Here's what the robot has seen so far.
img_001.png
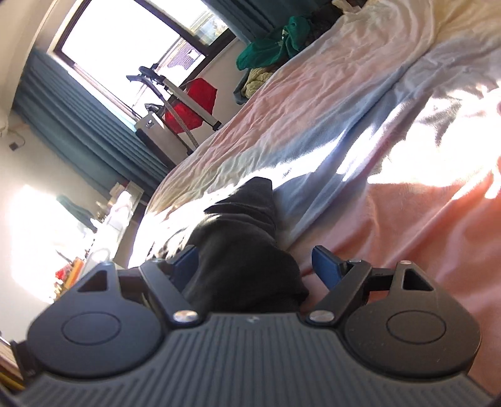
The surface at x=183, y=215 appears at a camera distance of 55 centimetres.
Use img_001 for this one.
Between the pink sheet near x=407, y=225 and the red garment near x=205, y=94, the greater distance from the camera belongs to the red garment.
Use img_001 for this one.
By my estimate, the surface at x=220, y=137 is 67 centimetres from the camera.
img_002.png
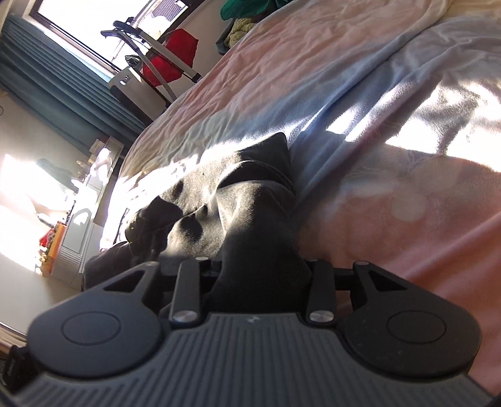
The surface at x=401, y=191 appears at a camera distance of 14 centimetres.
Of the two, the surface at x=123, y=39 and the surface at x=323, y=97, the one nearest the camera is the surface at x=323, y=97.
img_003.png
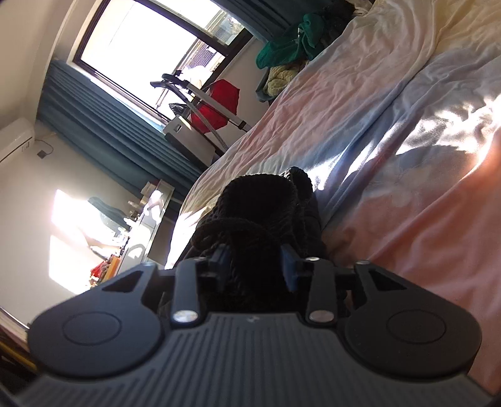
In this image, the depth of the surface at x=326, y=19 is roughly 108 centimetres.
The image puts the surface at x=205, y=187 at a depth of 80 centimetres.
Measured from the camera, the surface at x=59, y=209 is 146 centimetres away.
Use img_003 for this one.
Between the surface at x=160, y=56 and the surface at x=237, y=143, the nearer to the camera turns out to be the surface at x=237, y=143.
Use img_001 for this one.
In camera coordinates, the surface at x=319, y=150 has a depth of 32 centimetres.
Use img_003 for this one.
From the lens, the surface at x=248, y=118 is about 189 centimetres away.
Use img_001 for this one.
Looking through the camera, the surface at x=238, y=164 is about 50 centimetres away.
